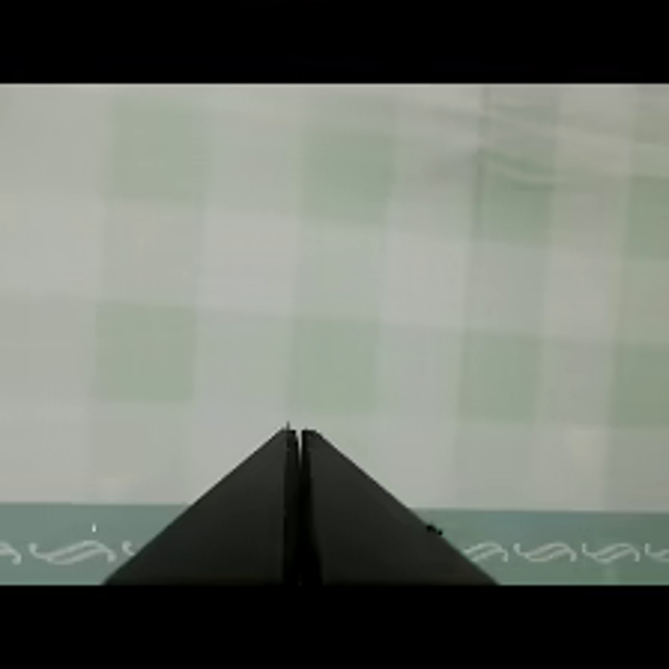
Can you tell how far the point at (19, 288) is from the camera?
a: 277mm
b: 524mm
a: 277mm
Say how much deeper the point at (610, 159) sits than the point at (123, 321).
a: 52mm
b: 36mm
a: 52mm
the depth at the point at (643, 303)?
a: 344mm
b: 656mm
c: 1252mm
d: 2389mm
a: 344mm
the depth at the point at (595, 306)?
a: 338mm
b: 163mm
a: 338mm
